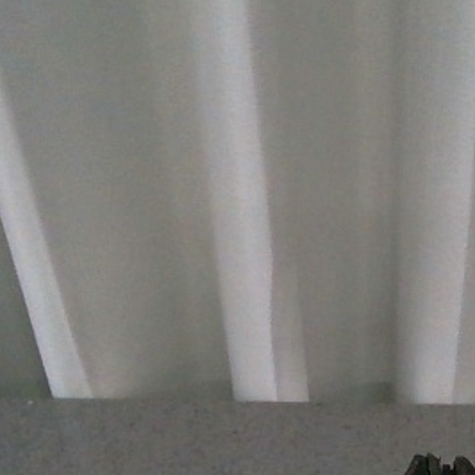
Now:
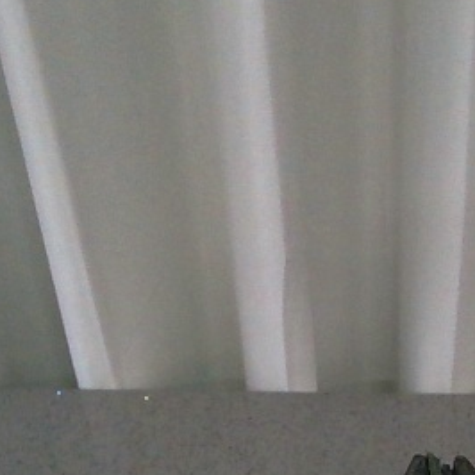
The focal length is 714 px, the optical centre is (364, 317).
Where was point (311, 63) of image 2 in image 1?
[301, 47]
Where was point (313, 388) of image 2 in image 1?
[304, 398]
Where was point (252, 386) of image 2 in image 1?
[239, 395]
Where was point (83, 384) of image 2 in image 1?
[56, 393]
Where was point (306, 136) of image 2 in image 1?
[295, 129]
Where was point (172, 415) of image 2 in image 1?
[151, 429]
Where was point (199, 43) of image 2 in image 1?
[175, 24]
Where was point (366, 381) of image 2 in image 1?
[361, 388]
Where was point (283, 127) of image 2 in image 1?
[269, 119]
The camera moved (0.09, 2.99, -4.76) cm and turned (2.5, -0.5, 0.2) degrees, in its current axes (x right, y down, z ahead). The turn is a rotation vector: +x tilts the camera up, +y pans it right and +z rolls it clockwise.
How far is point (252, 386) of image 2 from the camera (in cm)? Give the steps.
Match in image 1: (239, 395)
Lens distortion: small
With the camera's turn undone = (239, 395) rotated by (-2.5, 0.5, -0.2) degrees = (245, 427)
Shift in y = 427 - 386 = 41 px
Pixels from centre = 427 - 317 = 110 px
Depth = (focal length × move down - pixels from centre × move ahead) / shift = (714 × 2.99 - 110 × (-4.76)) / 41 = (2134.86 - (-523.6)) / 41 = 2658.46 / 41 = 64.8 cm
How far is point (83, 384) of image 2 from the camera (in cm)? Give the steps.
Match in image 1: (56, 393)
Lens distortion: small
With the camera's turn undone = (56, 393) rotated by (-2.5, 0.5, -0.2) degrees = (62, 425)
Shift in y = 425 - 384 = 41 px
Pixels from centre = 425 - 317 = 108 px
Depth = (focal length × move down - pixels from centre × move ahead) / shift = (714 × 2.99 - 108 × (-4.76)) / 41 = (2134.86 - (-514.08)) / 41 = 2648.94 / 41 = 64.6 cm
